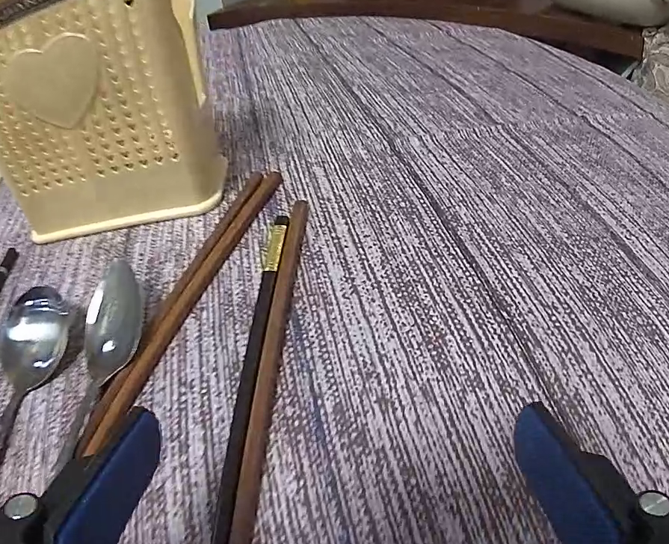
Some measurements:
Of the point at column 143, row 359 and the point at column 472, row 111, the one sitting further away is the point at column 472, row 111.
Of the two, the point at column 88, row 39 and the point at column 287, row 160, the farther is the point at column 287, row 160.
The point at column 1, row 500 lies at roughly 129 mm from the camera.
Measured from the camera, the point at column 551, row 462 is 88 mm away.
